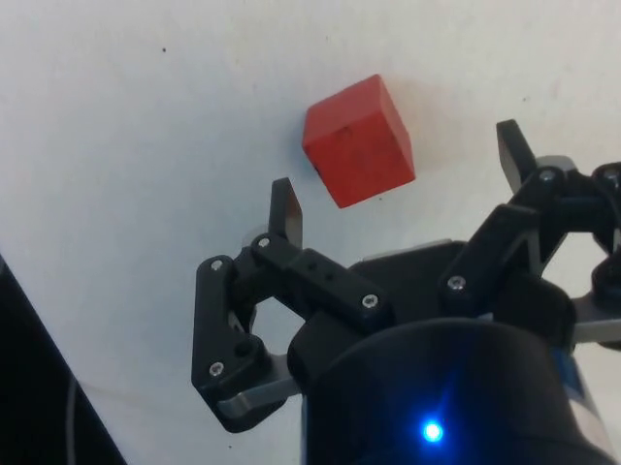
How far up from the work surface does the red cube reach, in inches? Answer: It stands 2 in high.
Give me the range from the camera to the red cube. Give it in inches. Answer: I'd estimate 12 in.
